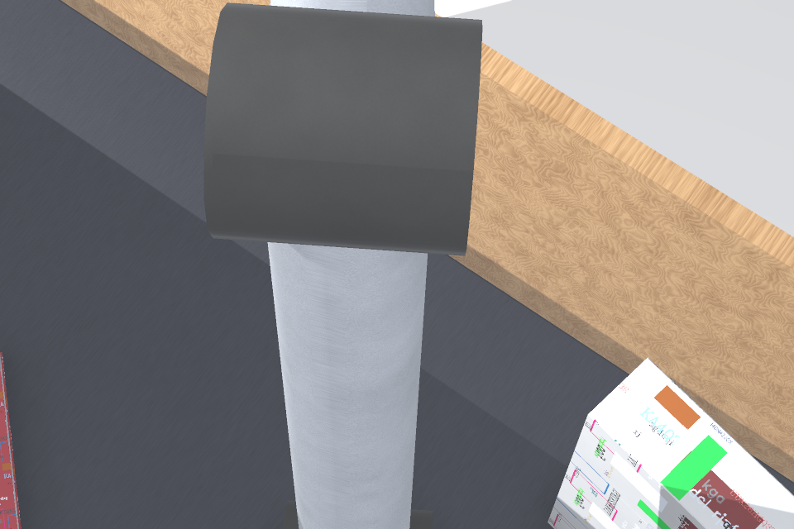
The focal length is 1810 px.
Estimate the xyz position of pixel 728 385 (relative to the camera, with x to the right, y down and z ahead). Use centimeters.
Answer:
(26.7, 9.7, 145.3)

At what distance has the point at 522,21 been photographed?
2.307 meters

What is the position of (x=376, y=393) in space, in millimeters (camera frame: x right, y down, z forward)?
(-10, 65, 903)

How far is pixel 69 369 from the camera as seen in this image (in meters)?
1.449

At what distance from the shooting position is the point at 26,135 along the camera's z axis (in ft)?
5.000

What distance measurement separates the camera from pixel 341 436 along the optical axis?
37.42 inches

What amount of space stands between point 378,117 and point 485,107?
2.051ft

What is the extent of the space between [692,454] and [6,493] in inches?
22.00

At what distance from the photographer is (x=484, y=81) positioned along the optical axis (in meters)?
1.275

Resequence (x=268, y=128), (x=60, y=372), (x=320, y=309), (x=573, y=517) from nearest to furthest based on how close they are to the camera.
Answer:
1. (x=268, y=128)
2. (x=320, y=309)
3. (x=573, y=517)
4. (x=60, y=372)

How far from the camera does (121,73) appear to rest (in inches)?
60.86

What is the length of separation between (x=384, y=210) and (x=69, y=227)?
0.834m

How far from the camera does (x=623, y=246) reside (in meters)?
1.359

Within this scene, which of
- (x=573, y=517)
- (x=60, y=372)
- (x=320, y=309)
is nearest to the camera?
(x=320, y=309)

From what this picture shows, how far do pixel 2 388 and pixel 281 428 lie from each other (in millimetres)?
223

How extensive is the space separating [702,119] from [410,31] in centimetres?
159.6

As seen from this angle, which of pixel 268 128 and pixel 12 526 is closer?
pixel 268 128

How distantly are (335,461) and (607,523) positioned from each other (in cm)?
34.7

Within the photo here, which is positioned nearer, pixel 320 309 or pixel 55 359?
pixel 320 309

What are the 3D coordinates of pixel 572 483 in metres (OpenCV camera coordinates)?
(0.124, 0.154, 1.271)

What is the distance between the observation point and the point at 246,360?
1453 millimetres

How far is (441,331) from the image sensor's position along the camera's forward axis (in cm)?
146.3
